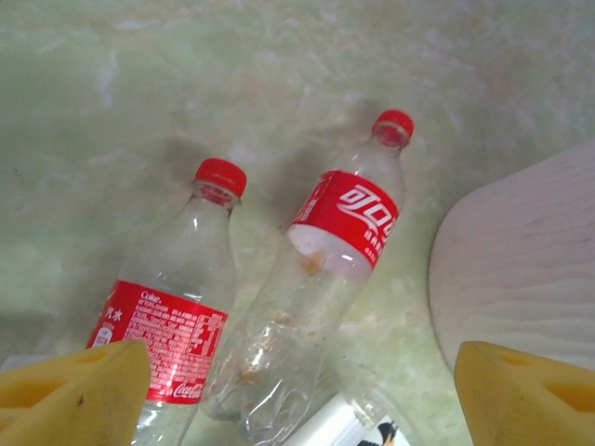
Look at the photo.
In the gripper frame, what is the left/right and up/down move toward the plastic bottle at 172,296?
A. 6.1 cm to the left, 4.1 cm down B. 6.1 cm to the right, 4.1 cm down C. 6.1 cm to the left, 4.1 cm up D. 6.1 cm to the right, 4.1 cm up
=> A
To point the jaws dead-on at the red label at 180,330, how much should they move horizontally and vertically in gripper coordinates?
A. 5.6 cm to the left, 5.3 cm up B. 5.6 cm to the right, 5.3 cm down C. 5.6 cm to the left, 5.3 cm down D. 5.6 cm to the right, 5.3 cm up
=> C
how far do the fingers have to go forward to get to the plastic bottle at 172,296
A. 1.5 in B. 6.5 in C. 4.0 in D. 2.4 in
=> D
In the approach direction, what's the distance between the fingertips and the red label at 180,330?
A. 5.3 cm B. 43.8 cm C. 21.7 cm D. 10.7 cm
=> A
